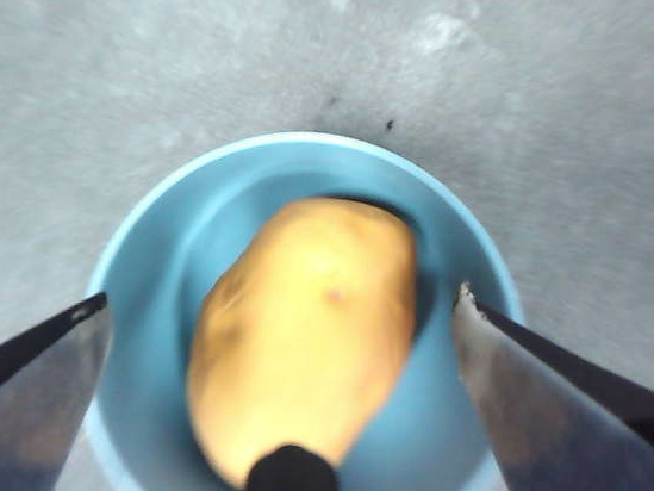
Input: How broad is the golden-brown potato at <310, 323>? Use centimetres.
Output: ~6.0 centimetres
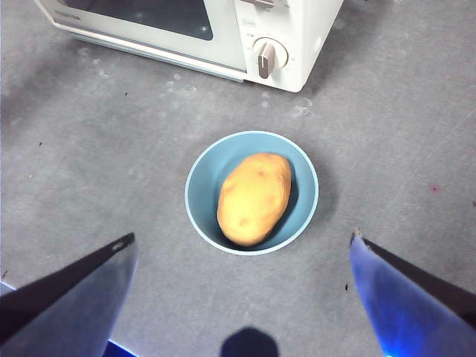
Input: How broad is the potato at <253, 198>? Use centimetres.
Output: ~6.5 centimetres
